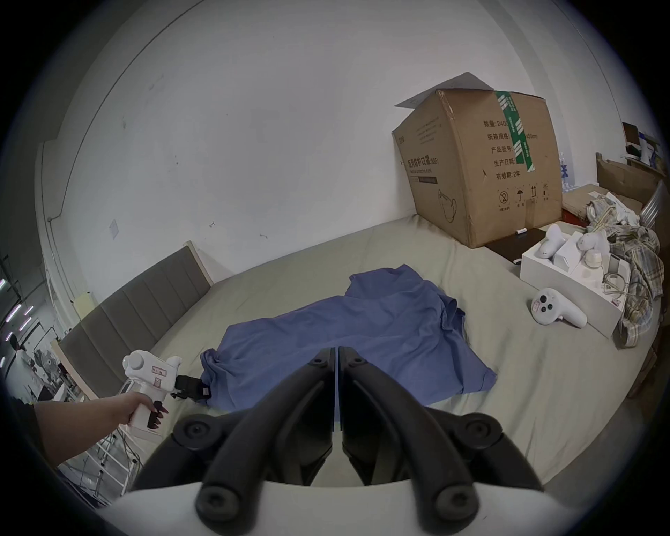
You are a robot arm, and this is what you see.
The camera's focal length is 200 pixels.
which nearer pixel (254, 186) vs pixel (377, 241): Pixel (377, 241)
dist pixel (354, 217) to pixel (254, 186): 24.7in
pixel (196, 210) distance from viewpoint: 44.1in
